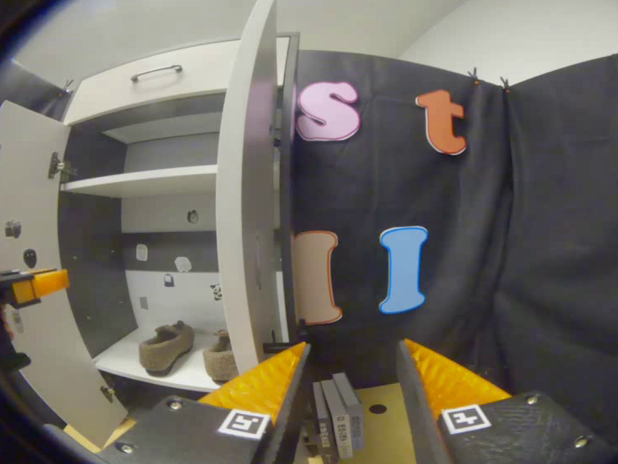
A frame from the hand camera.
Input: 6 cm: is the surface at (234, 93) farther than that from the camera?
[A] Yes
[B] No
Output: A
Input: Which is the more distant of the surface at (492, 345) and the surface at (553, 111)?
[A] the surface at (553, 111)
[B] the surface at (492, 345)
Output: B
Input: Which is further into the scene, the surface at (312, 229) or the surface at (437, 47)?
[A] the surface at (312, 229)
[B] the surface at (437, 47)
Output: B
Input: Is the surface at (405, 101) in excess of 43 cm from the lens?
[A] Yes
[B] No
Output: A
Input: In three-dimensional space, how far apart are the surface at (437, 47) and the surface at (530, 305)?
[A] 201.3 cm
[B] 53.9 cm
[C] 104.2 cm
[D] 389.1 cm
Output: A
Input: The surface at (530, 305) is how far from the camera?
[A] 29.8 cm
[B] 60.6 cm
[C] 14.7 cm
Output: B
